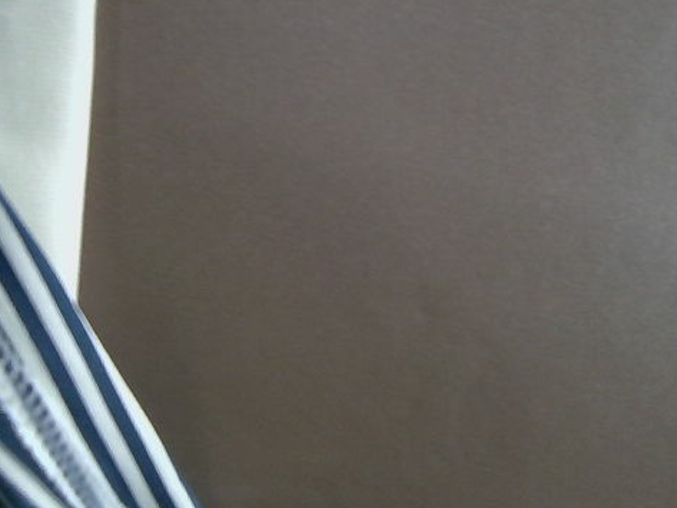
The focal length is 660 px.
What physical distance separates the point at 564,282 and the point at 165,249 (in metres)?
0.100

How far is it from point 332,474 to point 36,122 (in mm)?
102

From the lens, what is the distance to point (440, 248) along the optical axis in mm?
162

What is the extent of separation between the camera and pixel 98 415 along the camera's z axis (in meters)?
0.133

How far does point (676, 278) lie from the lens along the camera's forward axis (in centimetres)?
18.1

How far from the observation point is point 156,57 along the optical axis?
0.141m

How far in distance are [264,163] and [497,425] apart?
3.44 inches

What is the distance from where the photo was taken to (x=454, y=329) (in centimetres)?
16.4

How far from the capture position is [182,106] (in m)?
0.143

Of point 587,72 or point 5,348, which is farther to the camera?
point 587,72

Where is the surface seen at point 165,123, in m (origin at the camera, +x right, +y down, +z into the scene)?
(-0.038, -0.028, 0.142)

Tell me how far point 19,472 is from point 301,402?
0.060 metres

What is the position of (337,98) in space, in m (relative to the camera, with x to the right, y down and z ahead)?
(0.000, -0.036, 0.153)

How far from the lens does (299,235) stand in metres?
0.152

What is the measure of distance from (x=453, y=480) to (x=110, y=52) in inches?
5.04

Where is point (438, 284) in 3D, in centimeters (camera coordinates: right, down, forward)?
(2.4, 0.7, 16.2)

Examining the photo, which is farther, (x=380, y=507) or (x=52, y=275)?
(x=380, y=507)

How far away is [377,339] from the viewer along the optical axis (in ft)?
0.519

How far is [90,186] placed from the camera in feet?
0.454

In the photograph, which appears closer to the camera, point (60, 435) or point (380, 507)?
point (60, 435)

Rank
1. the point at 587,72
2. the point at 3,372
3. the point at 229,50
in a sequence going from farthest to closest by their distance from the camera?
the point at 587,72 → the point at 229,50 → the point at 3,372

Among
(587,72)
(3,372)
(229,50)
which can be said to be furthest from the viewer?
(587,72)

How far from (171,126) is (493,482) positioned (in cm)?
11.7
